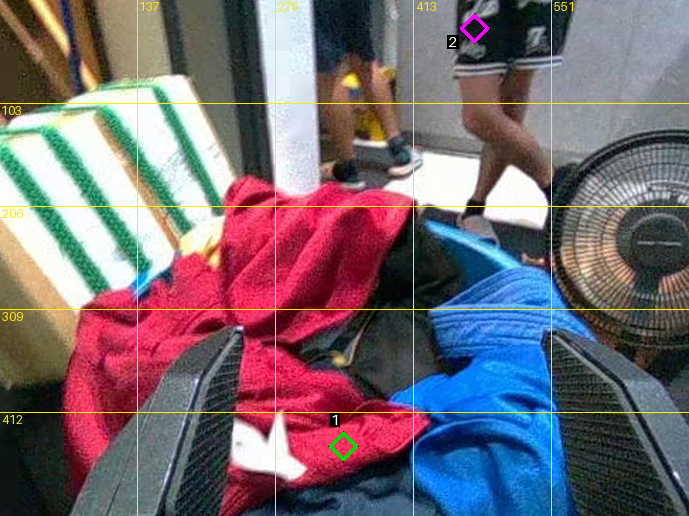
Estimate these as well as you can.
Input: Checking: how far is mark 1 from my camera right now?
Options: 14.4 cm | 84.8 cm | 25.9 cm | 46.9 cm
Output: 25.9 cm
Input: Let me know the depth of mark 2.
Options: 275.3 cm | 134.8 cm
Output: 134.8 cm
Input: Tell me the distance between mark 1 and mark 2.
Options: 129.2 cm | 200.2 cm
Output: 129.2 cm
